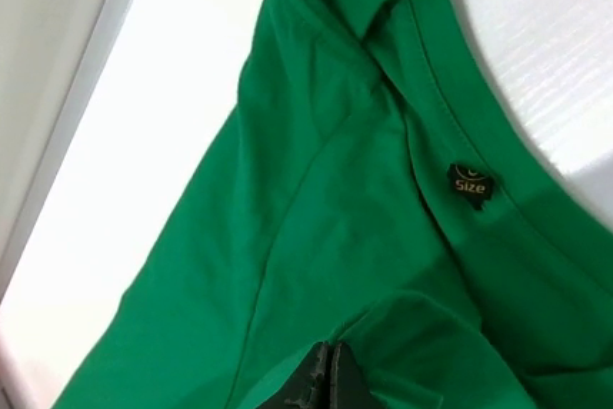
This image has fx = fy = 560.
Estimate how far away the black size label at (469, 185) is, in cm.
21.0
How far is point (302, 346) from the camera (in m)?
0.275
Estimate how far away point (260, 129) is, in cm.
24.3
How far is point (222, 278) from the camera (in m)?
0.300
